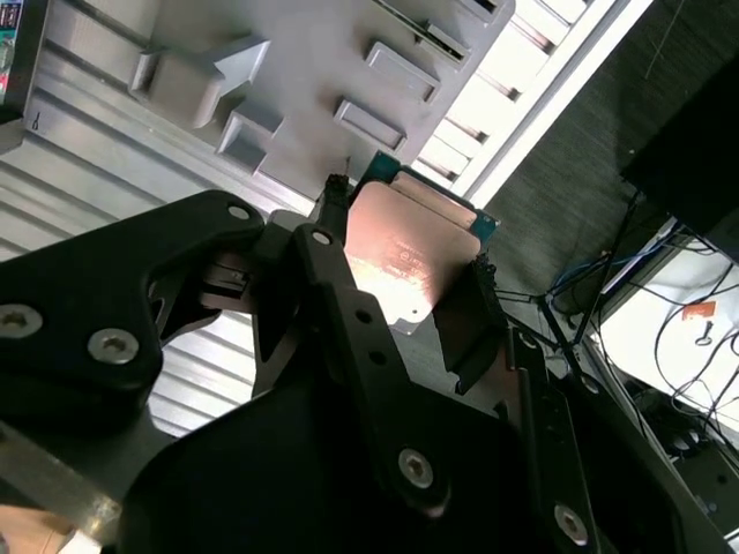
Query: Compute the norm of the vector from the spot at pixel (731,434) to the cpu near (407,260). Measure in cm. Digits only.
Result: 212.5
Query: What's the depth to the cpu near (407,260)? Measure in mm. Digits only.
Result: 146
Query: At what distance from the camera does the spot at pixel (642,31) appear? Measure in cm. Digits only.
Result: 107.9
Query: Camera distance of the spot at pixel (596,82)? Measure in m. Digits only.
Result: 1.142
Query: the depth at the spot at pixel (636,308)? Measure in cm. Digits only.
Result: 134.8
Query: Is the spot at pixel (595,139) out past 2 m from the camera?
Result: no
